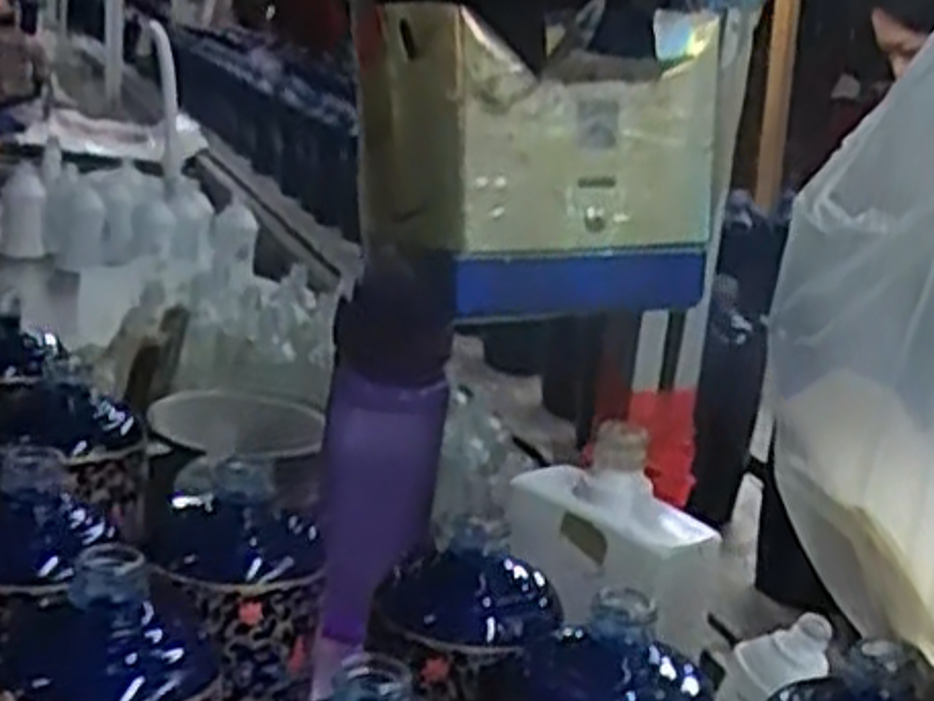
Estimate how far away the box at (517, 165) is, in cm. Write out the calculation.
Opposite edges: (358, 158), (713, 158)
Physical span: about 17.1 cm
Span in the image = 713 - 358 = 355 px
Focal length: about 1290 px
Distance = focal length * physical span / span in the image = 1290 * 17.1 / 355 = 62.1 cm
